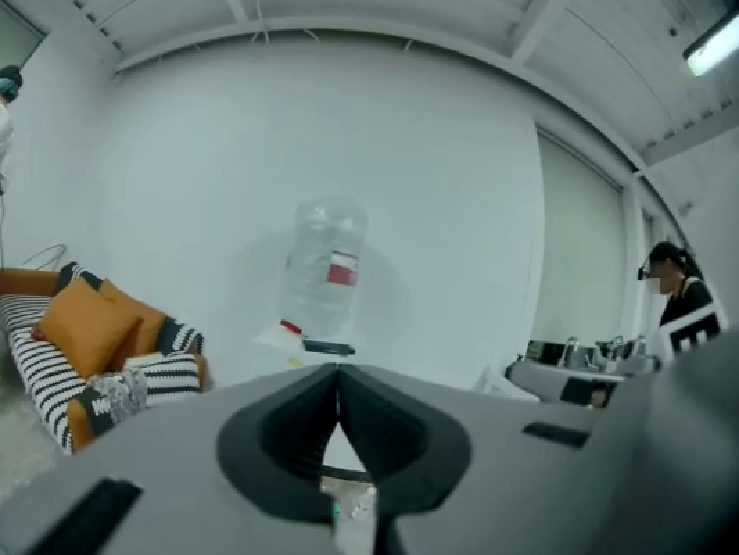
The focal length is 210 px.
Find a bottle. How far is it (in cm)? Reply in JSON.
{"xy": [330, 226], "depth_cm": 71.3}
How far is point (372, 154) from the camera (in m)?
0.944
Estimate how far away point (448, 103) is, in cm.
94.7
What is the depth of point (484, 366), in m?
0.827
